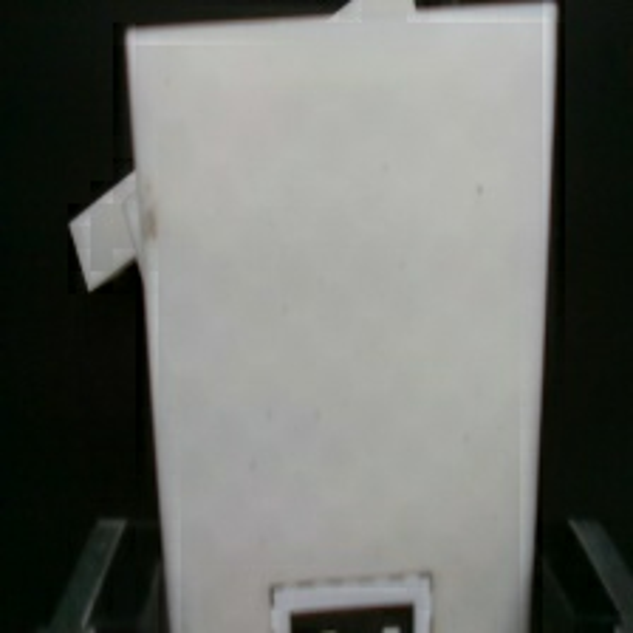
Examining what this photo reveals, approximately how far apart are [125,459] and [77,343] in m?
0.045

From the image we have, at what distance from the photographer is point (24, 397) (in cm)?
25.1

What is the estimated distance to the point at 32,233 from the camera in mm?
241

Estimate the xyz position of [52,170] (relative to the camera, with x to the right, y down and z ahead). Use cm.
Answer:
(-14.2, -4.2, 23.7)

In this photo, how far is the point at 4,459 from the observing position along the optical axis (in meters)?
0.255

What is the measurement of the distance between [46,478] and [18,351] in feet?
0.142

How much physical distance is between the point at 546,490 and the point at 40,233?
289 mm

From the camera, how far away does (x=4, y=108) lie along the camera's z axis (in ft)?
0.769

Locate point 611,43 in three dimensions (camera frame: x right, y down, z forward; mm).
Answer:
(147, -76, 226)

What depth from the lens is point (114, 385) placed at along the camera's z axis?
250 mm

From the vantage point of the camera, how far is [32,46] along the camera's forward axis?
0.231m

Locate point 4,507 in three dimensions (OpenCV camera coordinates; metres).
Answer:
(-0.183, 0.064, 0.258)

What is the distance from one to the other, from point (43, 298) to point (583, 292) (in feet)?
0.957

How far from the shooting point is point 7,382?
0.250m

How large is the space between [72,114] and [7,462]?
0.119 meters

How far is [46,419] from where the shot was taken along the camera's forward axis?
9.92 inches

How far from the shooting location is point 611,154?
0.231 meters
